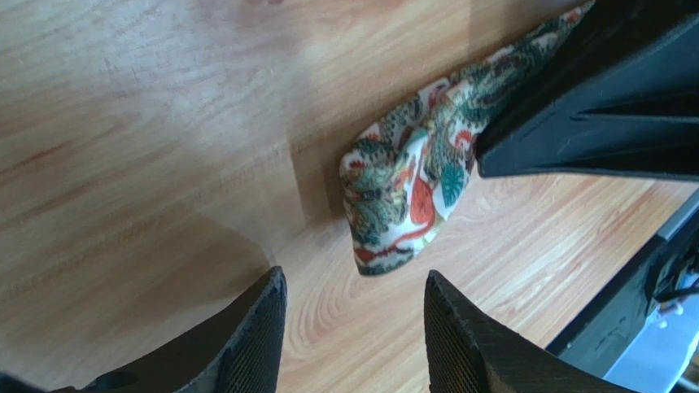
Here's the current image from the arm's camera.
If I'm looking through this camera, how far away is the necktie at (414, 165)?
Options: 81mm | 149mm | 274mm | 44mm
149mm
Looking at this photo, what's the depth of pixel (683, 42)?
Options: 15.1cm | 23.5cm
15.1cm
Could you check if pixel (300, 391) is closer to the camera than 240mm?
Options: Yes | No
Yes
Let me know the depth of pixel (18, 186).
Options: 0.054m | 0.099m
0.099m
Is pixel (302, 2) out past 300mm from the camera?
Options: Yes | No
No
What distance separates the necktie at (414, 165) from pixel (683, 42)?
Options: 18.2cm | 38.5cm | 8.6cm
8.6cm
